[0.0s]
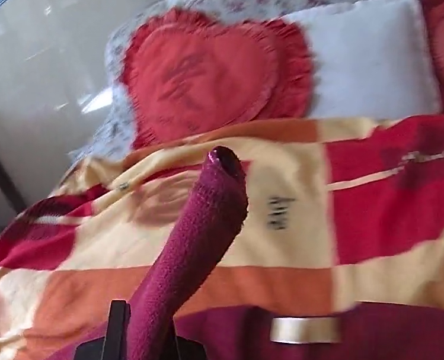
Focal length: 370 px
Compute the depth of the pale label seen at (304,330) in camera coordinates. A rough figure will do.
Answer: 24 centimeters.
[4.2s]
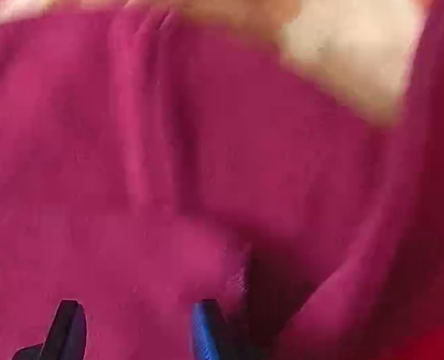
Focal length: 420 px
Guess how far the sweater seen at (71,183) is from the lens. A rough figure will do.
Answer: 16 centimeters.
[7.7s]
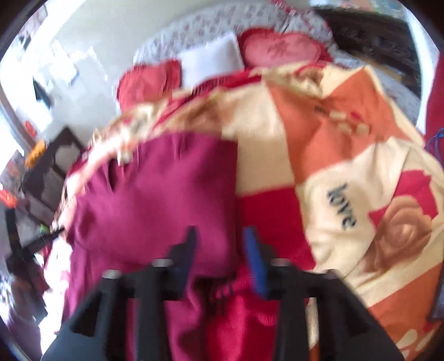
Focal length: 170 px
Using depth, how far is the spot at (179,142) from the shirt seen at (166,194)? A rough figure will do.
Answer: 8 centimeters.
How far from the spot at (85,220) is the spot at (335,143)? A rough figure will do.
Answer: 46 centimeters.
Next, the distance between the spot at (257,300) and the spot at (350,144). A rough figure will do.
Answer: 22 centimeters.
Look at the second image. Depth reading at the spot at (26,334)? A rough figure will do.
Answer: 14 centimeters.
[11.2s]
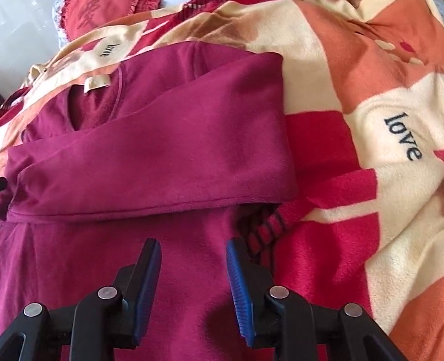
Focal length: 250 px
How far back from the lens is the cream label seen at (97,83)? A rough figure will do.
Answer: 28 centimeters.
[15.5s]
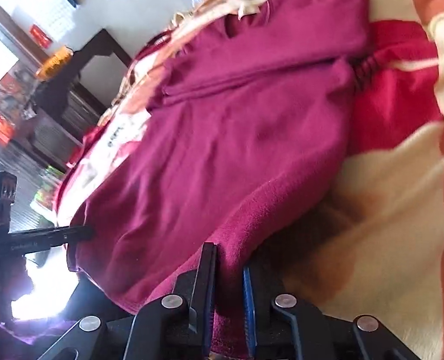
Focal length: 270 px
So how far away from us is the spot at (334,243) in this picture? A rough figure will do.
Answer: 16 centimeters.
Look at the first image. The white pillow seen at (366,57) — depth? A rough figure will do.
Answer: 63 centimeters.
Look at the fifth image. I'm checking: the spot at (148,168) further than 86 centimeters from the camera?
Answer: Nope.
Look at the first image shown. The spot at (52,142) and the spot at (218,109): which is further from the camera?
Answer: The spot at (52,142).
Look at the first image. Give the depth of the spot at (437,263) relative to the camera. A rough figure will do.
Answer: 25 centimeters.
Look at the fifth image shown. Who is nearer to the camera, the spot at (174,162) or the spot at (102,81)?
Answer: The spot at (174,162).
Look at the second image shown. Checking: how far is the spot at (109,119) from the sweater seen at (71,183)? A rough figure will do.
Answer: 3 centimeters.
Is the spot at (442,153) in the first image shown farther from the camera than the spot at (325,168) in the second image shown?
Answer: Yep.
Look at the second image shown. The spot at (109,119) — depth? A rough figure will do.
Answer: 16 centimeters.
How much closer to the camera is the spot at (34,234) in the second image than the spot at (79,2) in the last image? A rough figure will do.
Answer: 131 centimeters.
